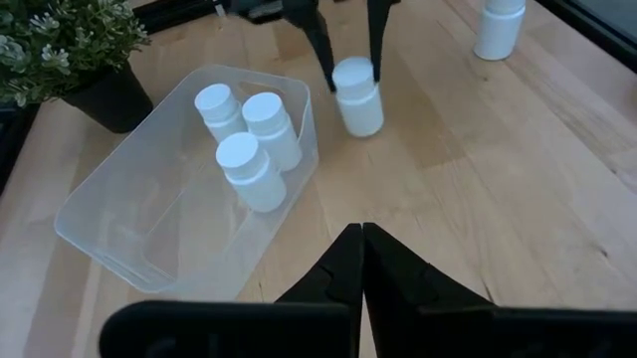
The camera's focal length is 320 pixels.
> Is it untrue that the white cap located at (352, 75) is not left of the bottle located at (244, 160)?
no
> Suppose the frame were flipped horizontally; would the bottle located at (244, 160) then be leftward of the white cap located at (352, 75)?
no
